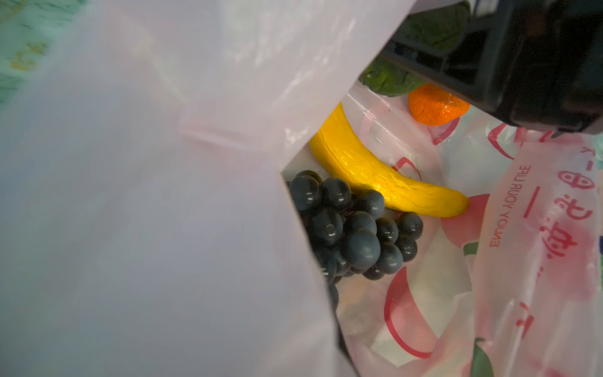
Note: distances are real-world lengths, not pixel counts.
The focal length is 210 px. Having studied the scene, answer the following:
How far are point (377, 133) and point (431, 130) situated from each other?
0.071 m

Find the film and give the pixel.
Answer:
(163, 195)

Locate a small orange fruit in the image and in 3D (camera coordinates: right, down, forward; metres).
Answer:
[433, 104], at (0.111, -0.062, 0.196)

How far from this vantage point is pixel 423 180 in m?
0.208

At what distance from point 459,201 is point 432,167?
44 mm

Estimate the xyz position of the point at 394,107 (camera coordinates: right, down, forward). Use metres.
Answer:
(0.079, -0.062, 0.206)

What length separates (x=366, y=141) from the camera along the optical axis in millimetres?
188

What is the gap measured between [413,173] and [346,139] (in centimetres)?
9.2

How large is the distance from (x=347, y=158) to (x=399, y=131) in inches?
3.24

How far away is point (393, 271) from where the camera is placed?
133mm

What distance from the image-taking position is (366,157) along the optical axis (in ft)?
0.513

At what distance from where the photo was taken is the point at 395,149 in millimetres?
200

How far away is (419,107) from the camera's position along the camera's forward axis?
20.5 centimetres

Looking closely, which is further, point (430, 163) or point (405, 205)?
point (430, 163)

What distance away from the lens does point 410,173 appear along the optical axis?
203 mm

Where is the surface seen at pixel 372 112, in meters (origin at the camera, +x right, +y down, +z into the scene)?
(0.054, -0.054, 0.195)

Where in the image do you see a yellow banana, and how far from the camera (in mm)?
(375,169), 156 mm

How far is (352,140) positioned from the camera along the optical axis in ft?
0.507
